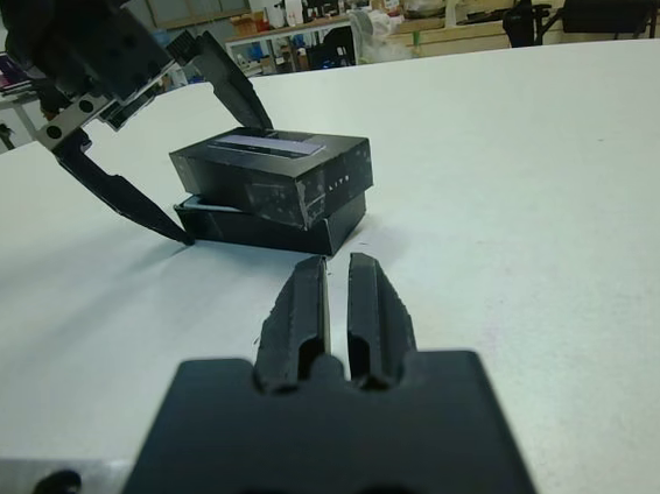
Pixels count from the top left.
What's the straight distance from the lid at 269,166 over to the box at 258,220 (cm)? 3.2 centimeters.
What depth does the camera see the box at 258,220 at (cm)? 19.1 centimeters.
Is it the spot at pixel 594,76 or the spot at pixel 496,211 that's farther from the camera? The spot at pixel 594,76.
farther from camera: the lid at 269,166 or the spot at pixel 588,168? The spot at pixel 588,168.
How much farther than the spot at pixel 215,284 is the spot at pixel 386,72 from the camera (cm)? 41.6 centimeters.
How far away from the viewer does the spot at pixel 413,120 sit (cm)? 35.6 centimeters.
